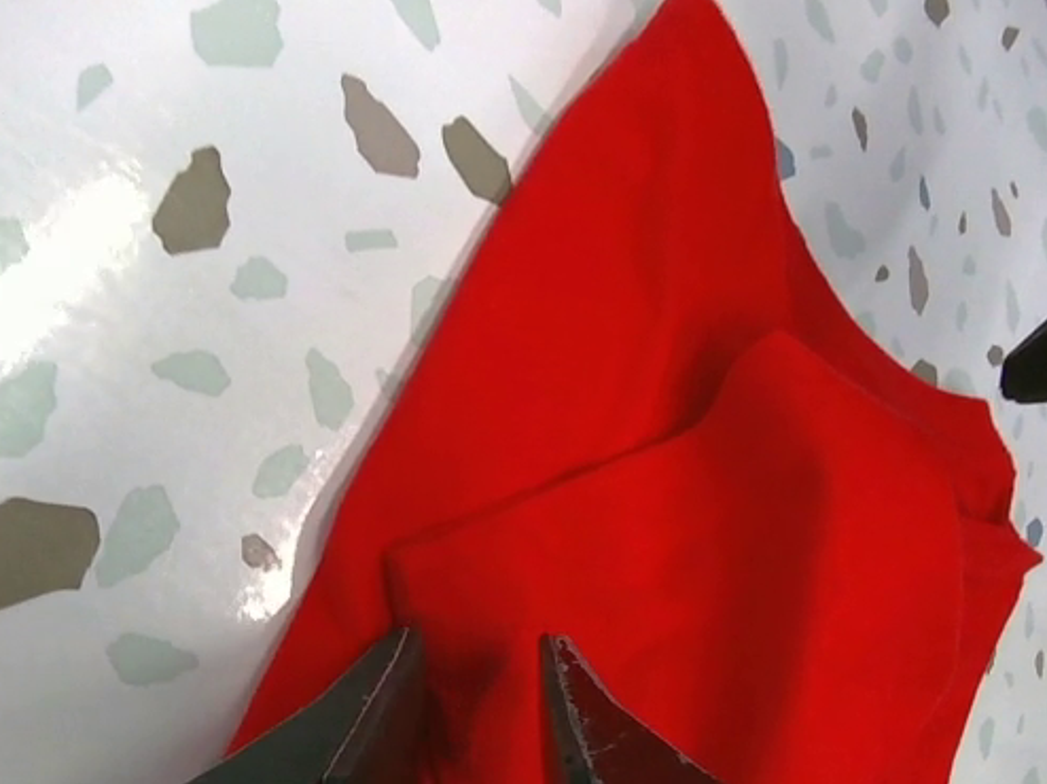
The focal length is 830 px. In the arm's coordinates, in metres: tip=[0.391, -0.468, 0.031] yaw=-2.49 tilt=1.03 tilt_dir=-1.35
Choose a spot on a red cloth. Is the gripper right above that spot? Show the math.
Red cloth: pixel (787, 526)
Spot straight below the gripper: (450, 642)
Error right in the picture ≈ 0.070 m
Error up in the picture ≈ 0.022 m
Picture right, in the arm's axes = (cos(yaw), sin(yaw)) = (cos(-2.49), sin(-2.49)) = (-0.795, -0.606)
Picture up, in the arm's axes = (-sin(yaw), cos(yaw)) = (0.606, -0.795)
Move = error right · picture right + error up · picture up = 0.070 · (-0.795, -0.606) + 0.022 · (0.606, -0.795) = (-0.042, -0.060) m
Target = tip + move = (0.391, -0.468) + (-0.042, -0.060) = (0.349, -0.528) m
Length of the move = √((-0.042)² + (-0.060)²) = 0.073 m
Lined up (within 0.02 m)? 0.073 ≥ 0.02, so no
